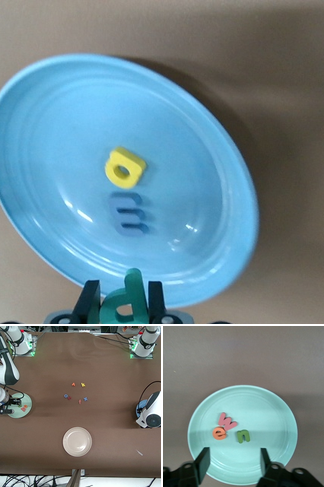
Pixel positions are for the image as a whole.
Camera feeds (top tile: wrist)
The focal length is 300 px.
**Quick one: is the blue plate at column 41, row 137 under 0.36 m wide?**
yes

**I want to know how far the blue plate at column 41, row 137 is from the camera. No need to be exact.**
approximately 21 cm

